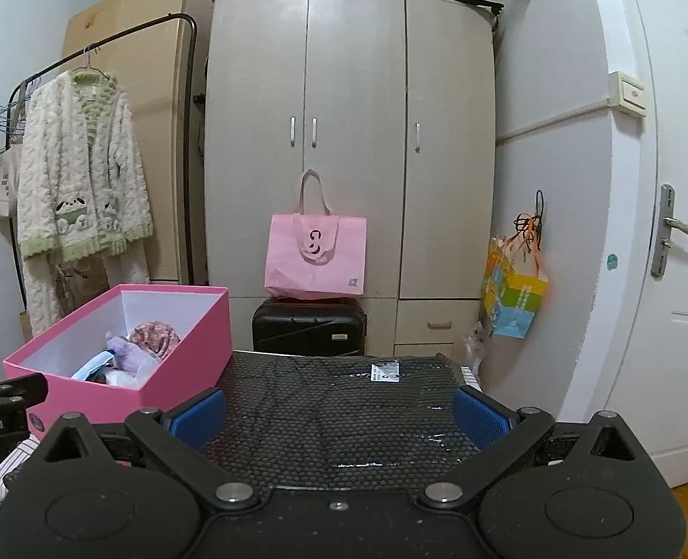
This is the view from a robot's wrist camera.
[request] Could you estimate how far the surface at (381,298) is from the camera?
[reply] 131cm
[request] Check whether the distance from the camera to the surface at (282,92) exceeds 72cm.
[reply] yes
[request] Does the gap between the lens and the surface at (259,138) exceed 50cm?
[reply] yes
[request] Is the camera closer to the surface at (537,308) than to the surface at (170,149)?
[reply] yes
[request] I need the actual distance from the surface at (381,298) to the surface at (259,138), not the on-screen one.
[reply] 73cm
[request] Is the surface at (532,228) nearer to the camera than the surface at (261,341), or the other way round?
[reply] the surface at (532,228)
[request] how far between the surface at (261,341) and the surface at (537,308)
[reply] 84cm
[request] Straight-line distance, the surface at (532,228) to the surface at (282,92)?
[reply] 91cm
